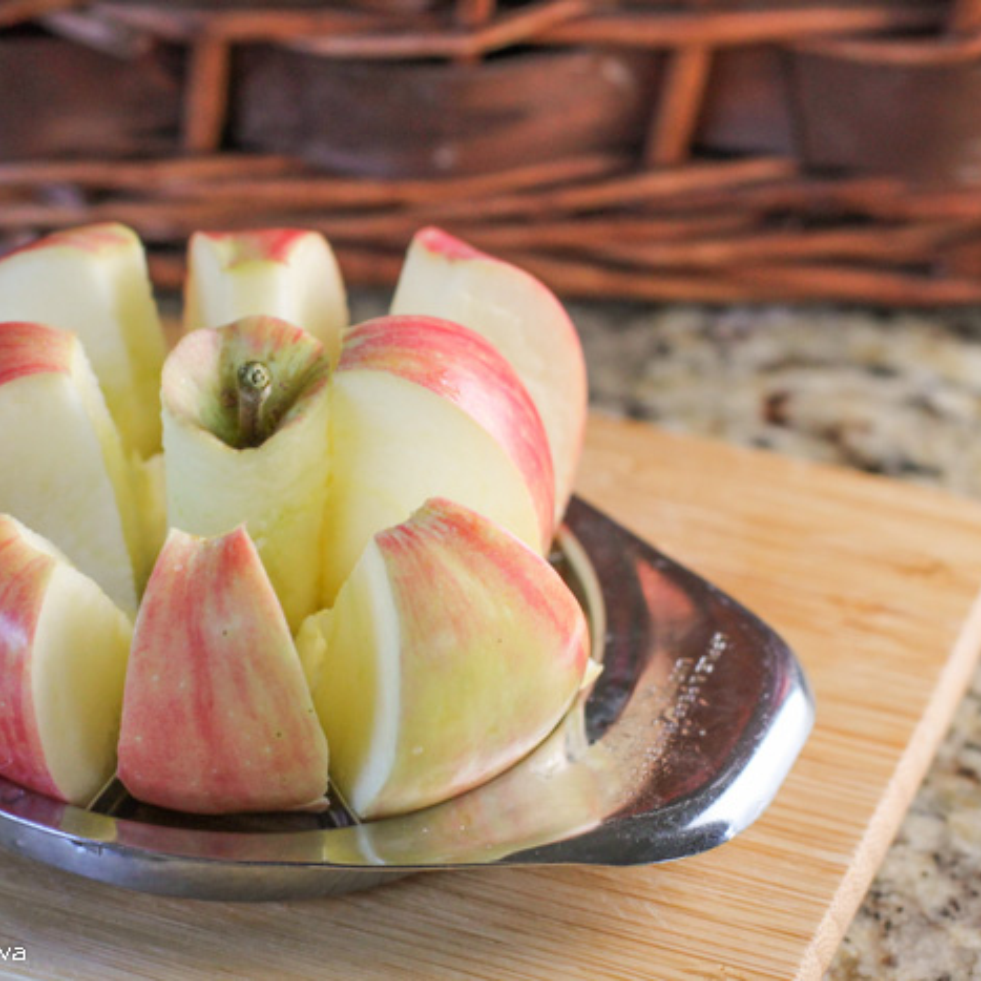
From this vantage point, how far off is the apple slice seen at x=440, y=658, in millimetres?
373 mm

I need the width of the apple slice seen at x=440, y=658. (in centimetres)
4.0 cm

